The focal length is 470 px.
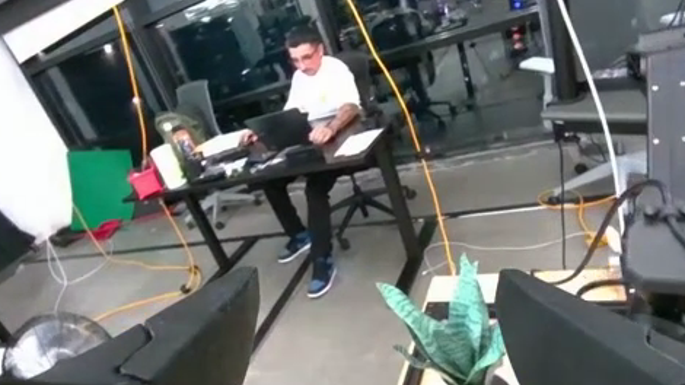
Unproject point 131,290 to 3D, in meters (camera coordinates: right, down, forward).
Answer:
(-1.522, 0.710, 3.335)

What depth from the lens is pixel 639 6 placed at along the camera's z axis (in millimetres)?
2432

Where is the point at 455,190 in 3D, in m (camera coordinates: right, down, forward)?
(0.763, -0.013, 3.225)

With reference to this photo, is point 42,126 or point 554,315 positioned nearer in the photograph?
point 554,315

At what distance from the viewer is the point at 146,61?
3.597 m

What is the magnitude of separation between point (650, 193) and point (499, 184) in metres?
2.730

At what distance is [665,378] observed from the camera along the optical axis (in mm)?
60

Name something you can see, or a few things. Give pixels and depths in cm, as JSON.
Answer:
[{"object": "seated person", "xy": [316, 92], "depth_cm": 245.9}]

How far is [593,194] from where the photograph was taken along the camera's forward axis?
2623 millimetres

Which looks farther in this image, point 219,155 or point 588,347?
point 219,155

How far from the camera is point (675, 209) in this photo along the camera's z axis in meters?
0.430

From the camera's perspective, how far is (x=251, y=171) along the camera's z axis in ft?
7.737

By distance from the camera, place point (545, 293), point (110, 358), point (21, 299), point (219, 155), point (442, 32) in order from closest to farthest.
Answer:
point (110, 358)
point (545, 293)
point (219, 155)
point (442, 32)
point (21, 299)

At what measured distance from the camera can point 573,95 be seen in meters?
1.199

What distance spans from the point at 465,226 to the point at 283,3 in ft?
7.119

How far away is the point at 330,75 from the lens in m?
2.443

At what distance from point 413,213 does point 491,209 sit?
50.3 centimetres

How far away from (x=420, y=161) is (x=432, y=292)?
2709 mm
